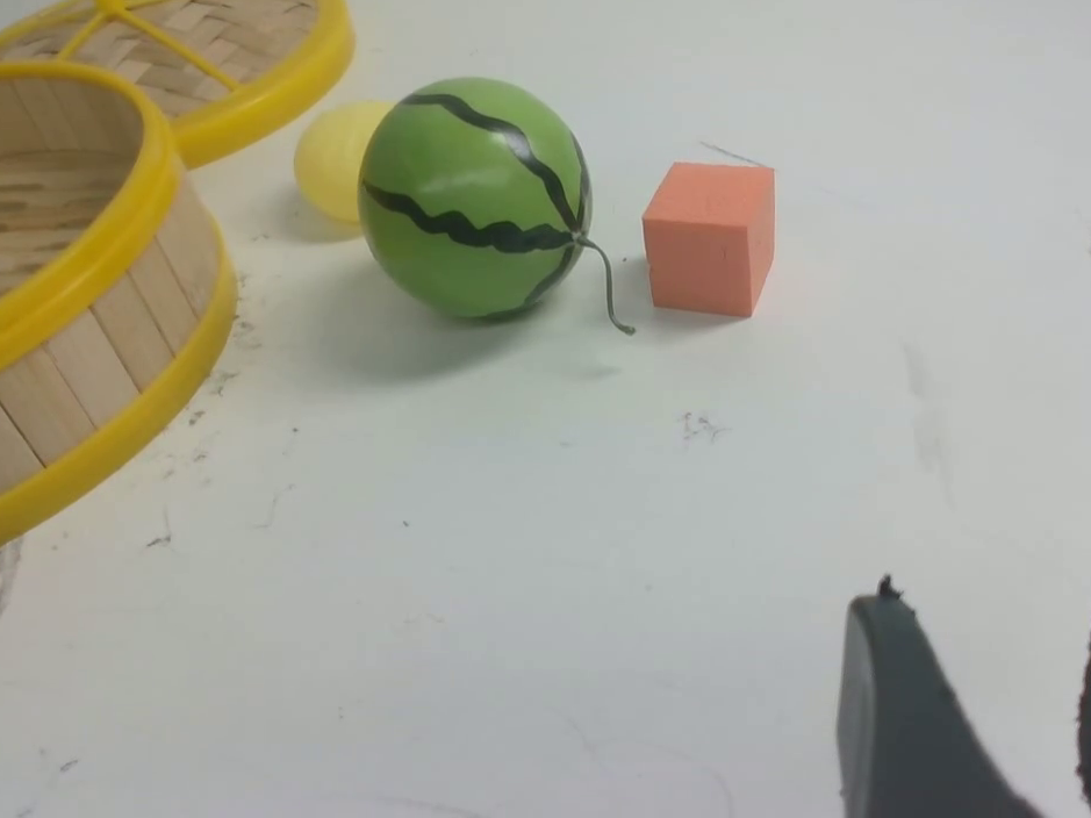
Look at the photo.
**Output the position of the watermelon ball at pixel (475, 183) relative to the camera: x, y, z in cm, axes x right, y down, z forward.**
(-3.2, -7.1, 31.7)

